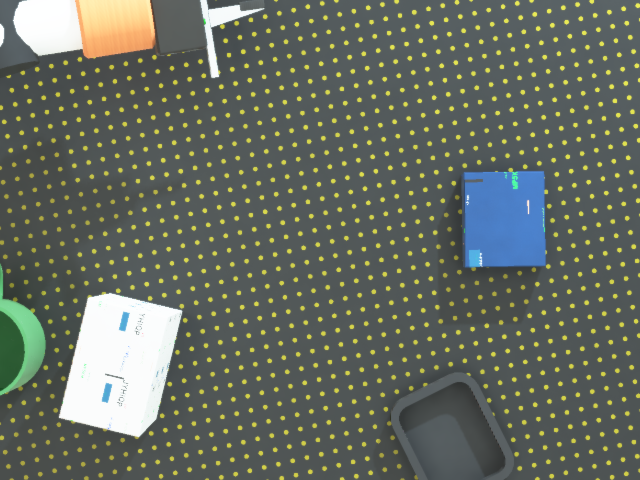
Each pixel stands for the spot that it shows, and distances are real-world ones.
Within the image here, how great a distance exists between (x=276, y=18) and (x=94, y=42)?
0.689ft

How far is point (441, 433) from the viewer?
6.074ft

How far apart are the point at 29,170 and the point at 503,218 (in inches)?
16.51

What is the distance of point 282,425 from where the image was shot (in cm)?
185.4

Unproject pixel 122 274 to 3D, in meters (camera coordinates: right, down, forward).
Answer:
(-0.174, 0.030, 1.855)

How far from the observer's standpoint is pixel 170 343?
1796 mm

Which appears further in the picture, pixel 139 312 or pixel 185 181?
pixel 185 181

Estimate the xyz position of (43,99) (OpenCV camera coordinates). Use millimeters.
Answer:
(-244, -124, 1856)

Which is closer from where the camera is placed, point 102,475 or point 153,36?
point 153,36

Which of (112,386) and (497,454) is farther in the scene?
(497,454)

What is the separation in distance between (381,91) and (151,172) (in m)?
0.21

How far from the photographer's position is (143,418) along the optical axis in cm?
167.9

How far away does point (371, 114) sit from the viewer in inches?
73.06

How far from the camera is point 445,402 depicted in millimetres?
1851

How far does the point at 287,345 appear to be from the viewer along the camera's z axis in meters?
1.85

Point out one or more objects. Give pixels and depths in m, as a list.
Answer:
- tray [451, 432]: 1.851 m

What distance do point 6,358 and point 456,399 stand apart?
39.8 centimetres

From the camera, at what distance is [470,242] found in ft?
5.99
